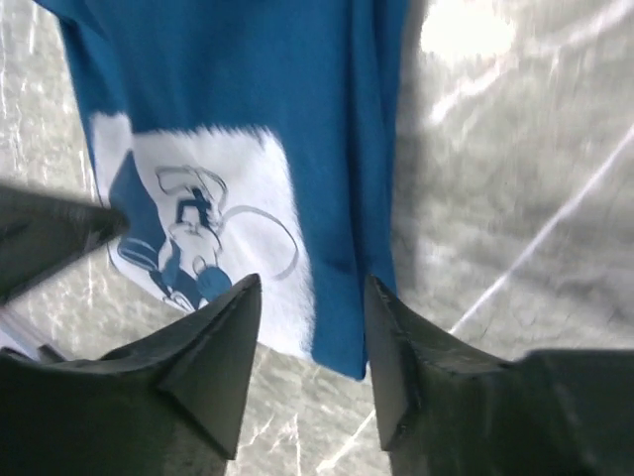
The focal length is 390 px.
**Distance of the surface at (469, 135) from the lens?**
about 14.8 cm

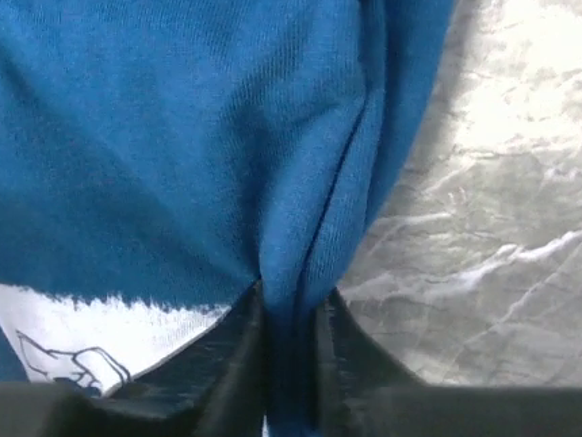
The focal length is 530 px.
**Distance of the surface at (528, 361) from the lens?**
about 13.0 cm

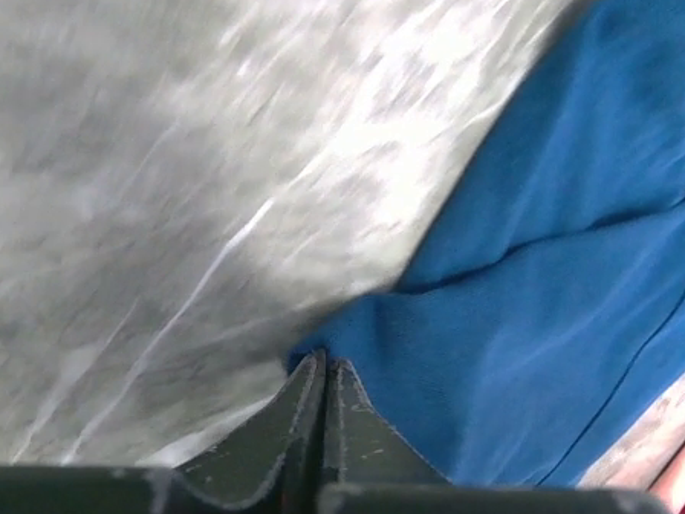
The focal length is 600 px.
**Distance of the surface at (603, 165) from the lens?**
about 18.6 cm

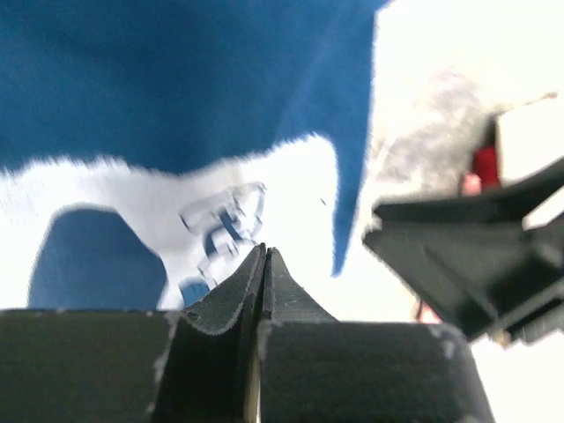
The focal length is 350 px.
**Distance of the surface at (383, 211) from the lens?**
about 23.6 cm

